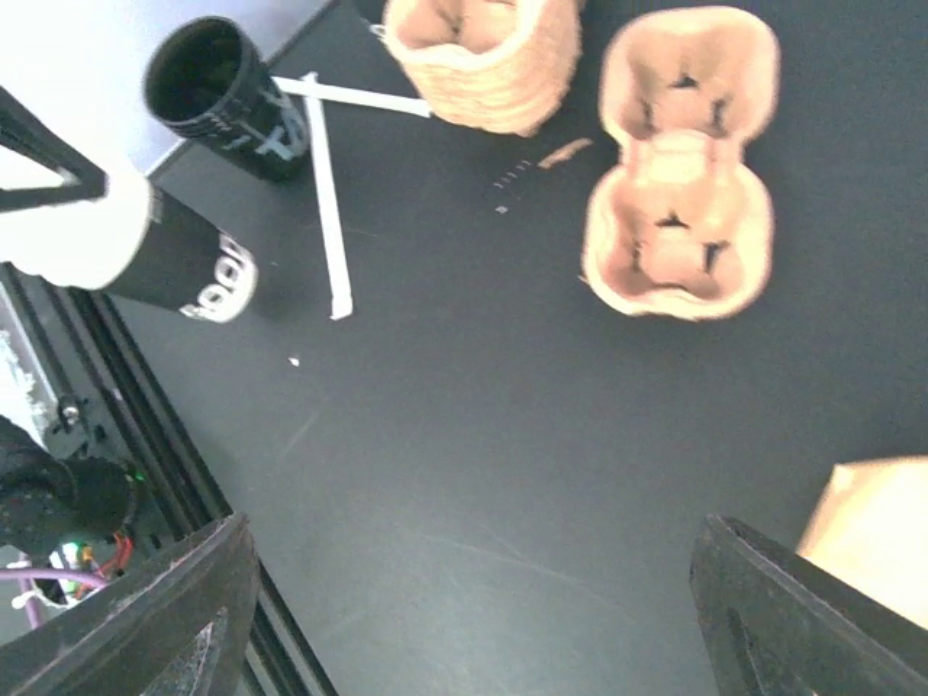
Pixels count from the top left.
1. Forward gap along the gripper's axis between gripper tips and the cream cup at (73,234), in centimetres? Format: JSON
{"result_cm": 23.0}
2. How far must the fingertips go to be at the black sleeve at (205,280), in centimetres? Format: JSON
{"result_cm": 35.4}
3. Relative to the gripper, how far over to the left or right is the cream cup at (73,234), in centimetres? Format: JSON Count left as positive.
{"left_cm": 21.9}
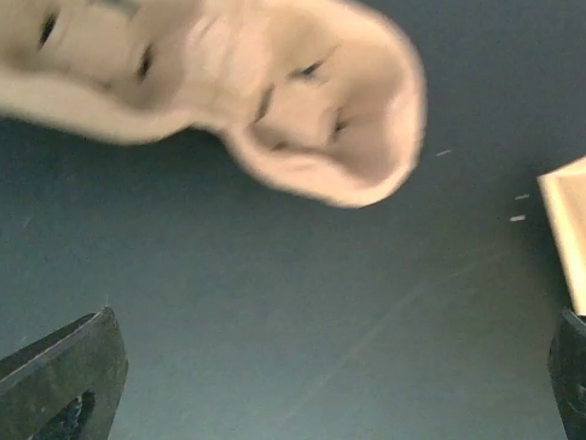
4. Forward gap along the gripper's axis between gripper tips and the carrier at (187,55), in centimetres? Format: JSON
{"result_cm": 13.8}
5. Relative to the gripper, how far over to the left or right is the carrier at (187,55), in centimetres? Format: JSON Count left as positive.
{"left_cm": 6.7}
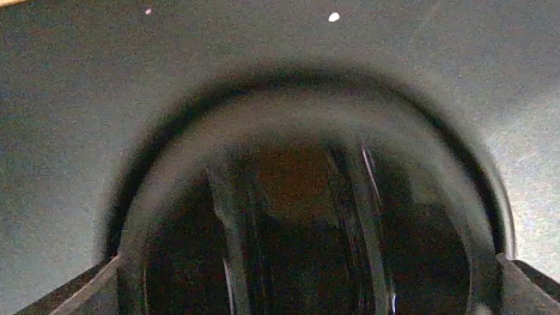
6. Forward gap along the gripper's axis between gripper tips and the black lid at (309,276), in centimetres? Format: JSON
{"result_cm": 7.6}
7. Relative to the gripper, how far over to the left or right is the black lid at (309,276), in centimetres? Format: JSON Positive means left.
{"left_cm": 0.2}
